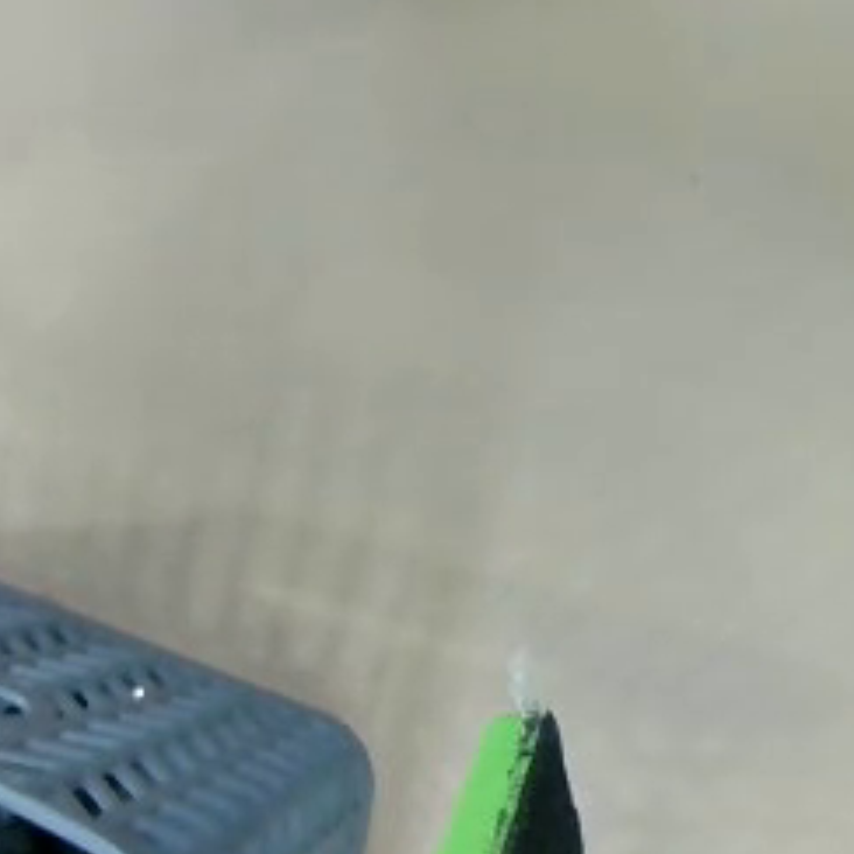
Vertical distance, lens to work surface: 31.3 centimetres
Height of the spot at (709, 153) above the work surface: 0.0 centimetres
